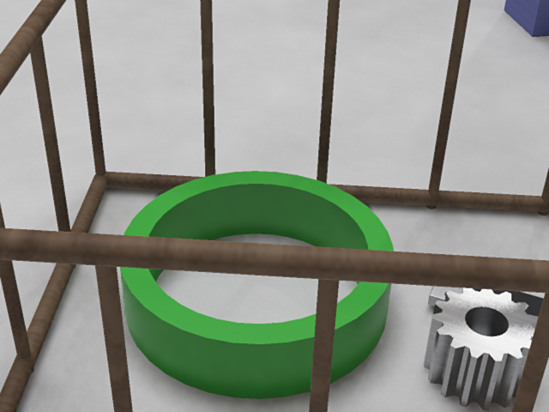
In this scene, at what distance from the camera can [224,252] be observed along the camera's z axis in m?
0.167

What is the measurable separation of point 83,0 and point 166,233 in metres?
0.090

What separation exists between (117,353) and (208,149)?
0.534 ft

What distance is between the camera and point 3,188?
1.159ft

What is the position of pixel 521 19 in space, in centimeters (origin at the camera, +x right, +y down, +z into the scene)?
(14.7, -11.1, 50.0)

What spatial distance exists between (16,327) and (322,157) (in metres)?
0.139

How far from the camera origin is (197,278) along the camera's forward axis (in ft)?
1.015

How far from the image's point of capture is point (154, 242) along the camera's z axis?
0.553 feet

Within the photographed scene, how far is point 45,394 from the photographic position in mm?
263

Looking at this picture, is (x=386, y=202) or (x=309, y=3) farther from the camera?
(x=309, y=3)

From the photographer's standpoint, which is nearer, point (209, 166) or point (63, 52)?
point (209, 166)

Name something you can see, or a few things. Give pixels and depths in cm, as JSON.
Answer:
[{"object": "gear", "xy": [477, 355], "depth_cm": 25.1}]

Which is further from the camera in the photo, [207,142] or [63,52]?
[63,52]

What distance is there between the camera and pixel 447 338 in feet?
0.848

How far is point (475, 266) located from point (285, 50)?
32.0 cm

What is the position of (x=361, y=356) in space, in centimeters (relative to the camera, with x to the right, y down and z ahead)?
(2.8, 4.9, 27.5)

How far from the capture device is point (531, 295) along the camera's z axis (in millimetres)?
293

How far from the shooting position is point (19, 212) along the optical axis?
1.115 ft
